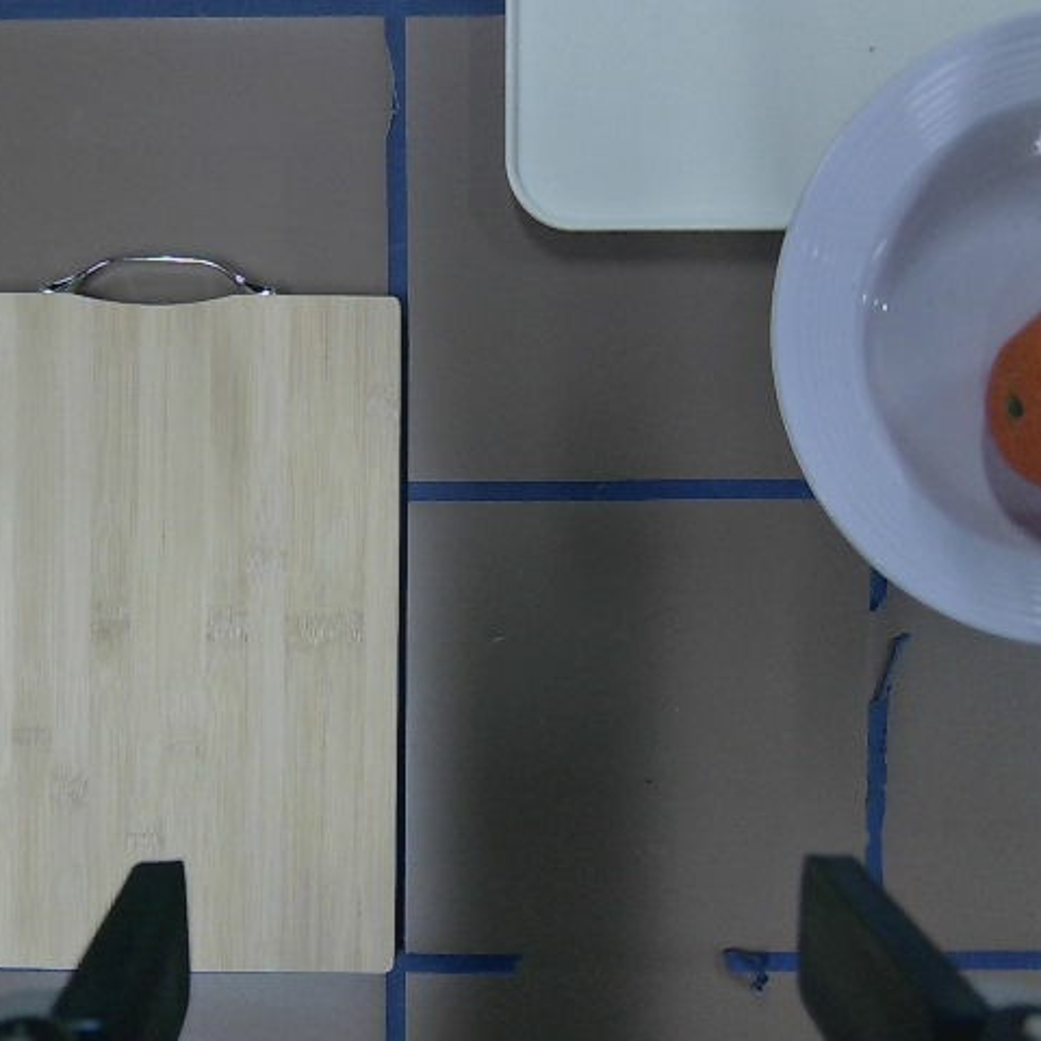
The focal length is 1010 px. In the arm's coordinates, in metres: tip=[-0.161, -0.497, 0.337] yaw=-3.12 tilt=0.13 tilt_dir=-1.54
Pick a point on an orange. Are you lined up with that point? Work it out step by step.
Orange: at (1039, 402)
Going straight down, the gripper lands at: (439, 649)
Gap right in the image ~ 0.214 m
Gap up in the image ~ 0.101 m
Image right, in the arm's axes = (cos(yaw), sin(yaw)) = (cos(-3.12), sin(-3.12)) = (-1.000, -0.022)
Image up, in the arm's axes = (-sin(yaw), cos(yaw)) = (0.022, -1.000)
Move = gap right * image right + gap up * image up = 0.214 * (-1.000, -0.022) + 0.101 * (0.022, -1.000) = (-0.212, -0.106) m
Goal = tip + move = (-0.161, -0.497) + (-0.212, -0.106) = (-0.373, -0.603) m
Distance to move = sqrt((-0.212)**2 + (-0.106)**2) = 0.237 m
Lined up (within 0.02 m)? 0.237 >= 0.02, so no
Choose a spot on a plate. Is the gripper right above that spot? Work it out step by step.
Plate: at (944, 226)
Going straight down, the gripper lands at: (439, 649)
Gap right in the image ~ 0.191 m
Gap up in the image ~ 0.170 m
Image right, in the arm's axes = (cos(yaw), sin(yaw)) = (cos(-3.12), sin(-3.12)) = (-1.000, -0.022)
Image up, in the arm's axes = (-sin(yaw), cos(yaw)) = (0.022, -1.000)
Move = gap right * image right + gap up * image up = 0.191 * (-1.000, -0.022) + 0.170 * (0.022, -1.000) = (-0.187, -0.174) m
Goal = tip + move = (-0.161, -0.497) + (-0.187, -0.174) = (-0.348, -0.671) m
Distance to move = sqrt((-0.187)**2 + (-0.174)**2) = 0.255 m
Lined up (within 0.02 m)? 0.255 >= 0.02, so no
